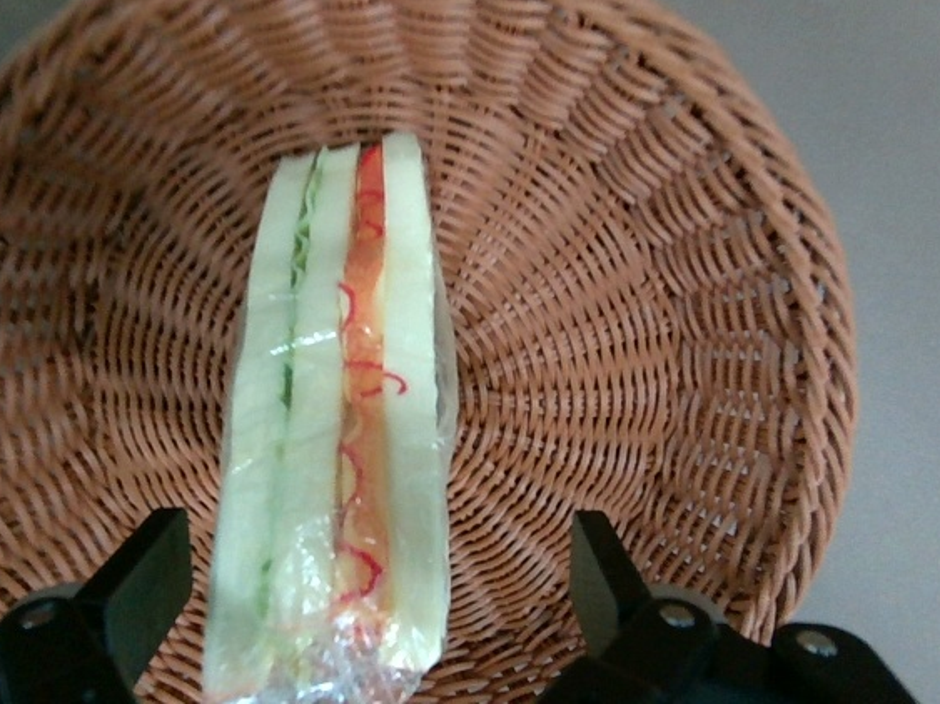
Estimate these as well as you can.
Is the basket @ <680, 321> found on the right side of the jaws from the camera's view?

Yes.

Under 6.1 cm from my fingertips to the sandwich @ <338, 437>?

Yes.

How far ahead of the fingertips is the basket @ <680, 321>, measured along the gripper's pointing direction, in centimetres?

7 cm.

